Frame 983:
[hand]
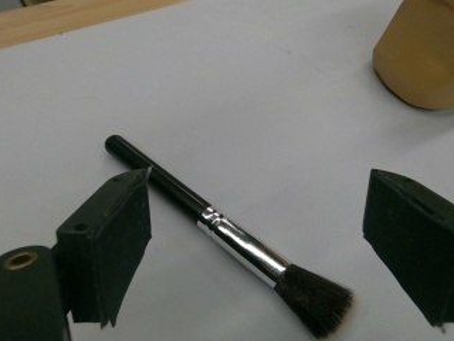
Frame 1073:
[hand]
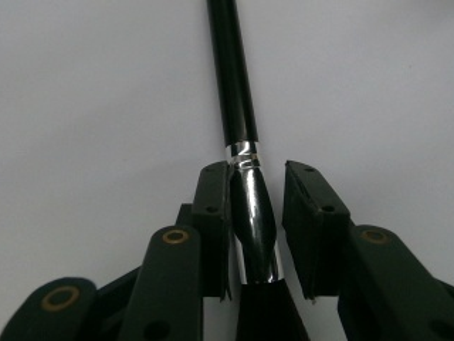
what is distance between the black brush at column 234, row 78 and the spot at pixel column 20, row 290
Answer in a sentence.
A string stretched from the black brush at column 234, row 78 to the spot at pixel column 20, row 290 would measure 10.2 centimetres.
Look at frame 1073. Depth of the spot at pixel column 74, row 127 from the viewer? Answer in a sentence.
The spot at pixel column 74, row 127 appears at a camera distance of 11.7 centimetres.
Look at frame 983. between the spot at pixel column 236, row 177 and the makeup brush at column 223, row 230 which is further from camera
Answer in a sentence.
Of the spot at pixel column 236, row 177 and the makeup brush at column 223, row 230, the more distant from the viewpoint is the spot at pixel column 236, row 177.
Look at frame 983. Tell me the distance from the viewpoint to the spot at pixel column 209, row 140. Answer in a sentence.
Along the camera's viewing axis, the spot at pixel column 209, row 140 is 18.5 centimetres out.
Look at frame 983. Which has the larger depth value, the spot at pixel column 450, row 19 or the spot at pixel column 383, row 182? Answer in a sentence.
In terms of distance to the camera, between the spot at pixel column 450, row 19 and the spot at pixel column 383, row 182 the larger belongs to the spot at pixel column 450, row 19.
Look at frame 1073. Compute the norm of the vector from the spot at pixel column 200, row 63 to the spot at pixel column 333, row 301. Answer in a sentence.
A straight line from the spot at pixel column 200, row 63 to the spot at pixel column 333, row 301 would be 9.8 centimetres long.
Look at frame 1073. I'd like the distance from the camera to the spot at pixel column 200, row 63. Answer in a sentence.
The camera is separated from the spot at pixel column 200, row 63 by 12.3 centimetres.
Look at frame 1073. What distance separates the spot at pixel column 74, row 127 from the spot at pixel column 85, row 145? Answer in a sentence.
Going straight from the spot at pixel column 74, row 127 to the spot at pixel column 85, row 145 covers 0.9 centimetres.
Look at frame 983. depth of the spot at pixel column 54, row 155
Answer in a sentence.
In camera coordinates, the spot at pixel column 54, row 155 has a depth of 17.9 centimetres.
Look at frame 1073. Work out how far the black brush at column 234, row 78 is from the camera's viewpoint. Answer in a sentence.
Along the camera's viewing axis, the black brush at column 234, row 78 is 10.0 centimetres out.
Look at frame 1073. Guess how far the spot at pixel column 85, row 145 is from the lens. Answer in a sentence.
The distance from the camera to the spot at pixel column 85, row 145 is 11.6 centimetres.
